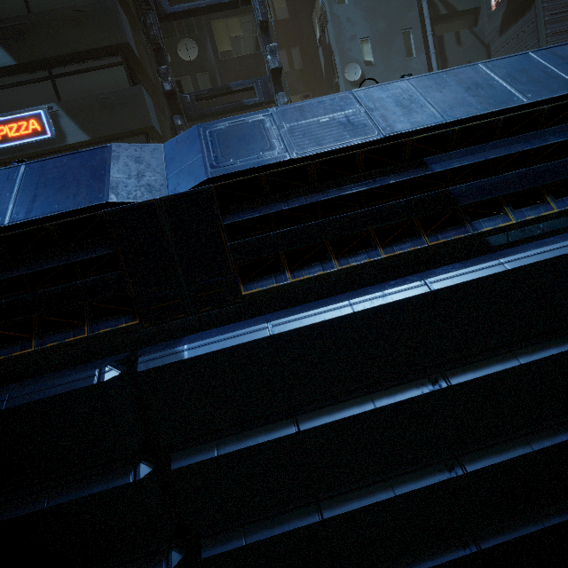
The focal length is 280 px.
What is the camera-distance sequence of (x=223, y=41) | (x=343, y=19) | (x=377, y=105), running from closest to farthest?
(x=377, y=105) < (x=343, y=19) < (x=223, y=41)

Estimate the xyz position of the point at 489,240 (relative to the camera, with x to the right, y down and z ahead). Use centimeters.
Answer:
(218, -47, 302)

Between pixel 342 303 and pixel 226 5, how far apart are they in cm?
1526

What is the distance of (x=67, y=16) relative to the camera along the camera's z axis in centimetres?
1024

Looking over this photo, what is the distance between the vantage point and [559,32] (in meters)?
13.7

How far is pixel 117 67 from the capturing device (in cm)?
1090

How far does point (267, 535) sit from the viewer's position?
2.69 metres

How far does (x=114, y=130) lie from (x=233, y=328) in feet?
39.1

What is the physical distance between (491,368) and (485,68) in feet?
11.3

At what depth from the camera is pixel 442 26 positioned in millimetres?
16391

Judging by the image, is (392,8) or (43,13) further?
(392,8)

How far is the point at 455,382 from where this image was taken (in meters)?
2.70

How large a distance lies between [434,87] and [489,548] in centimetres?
501

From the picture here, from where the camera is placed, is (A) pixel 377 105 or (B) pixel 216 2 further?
(B) pixel 216 2

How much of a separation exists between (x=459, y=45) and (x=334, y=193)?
2063 centimetres

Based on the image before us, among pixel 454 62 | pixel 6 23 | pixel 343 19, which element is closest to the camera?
pixel 6 23

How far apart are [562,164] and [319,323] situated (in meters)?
3.14

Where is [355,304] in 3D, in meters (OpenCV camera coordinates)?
(0.64, 0.19, 2.55)

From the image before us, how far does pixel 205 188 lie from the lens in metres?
2.68

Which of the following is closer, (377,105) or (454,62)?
(377,105)

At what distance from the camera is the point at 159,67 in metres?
11.9

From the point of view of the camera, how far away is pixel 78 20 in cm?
1029

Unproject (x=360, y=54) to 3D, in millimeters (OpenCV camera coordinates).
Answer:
(3848, -11499, 14234)
